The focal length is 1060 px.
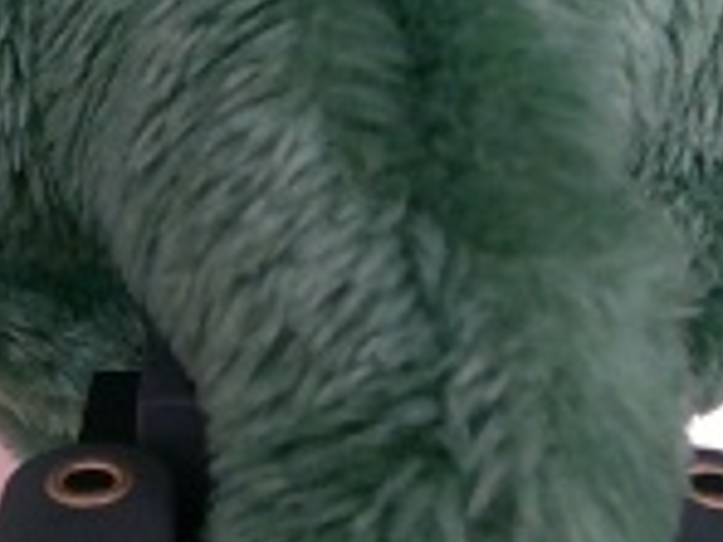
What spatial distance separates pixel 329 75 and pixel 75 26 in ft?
0.074

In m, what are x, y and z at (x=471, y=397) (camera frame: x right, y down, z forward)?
(0.006, 0.008, 0.066)

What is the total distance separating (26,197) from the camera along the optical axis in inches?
3.45

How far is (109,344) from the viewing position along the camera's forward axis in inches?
3.75

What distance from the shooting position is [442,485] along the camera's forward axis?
0.065 meters

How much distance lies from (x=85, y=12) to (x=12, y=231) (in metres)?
0.022

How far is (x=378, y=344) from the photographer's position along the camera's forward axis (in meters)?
0.068

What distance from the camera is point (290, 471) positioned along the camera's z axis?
0.069m

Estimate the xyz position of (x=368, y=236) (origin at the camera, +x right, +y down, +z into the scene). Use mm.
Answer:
(0, -2, 70)

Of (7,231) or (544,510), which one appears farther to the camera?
(7,231)

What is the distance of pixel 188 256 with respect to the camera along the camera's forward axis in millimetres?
75

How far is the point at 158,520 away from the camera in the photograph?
73mm

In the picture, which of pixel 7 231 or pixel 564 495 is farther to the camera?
pixel 7 231

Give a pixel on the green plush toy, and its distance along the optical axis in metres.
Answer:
(359, 124), 0.071 metres

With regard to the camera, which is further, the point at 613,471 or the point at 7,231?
the point at 7,231

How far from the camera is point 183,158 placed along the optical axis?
7.5 cm
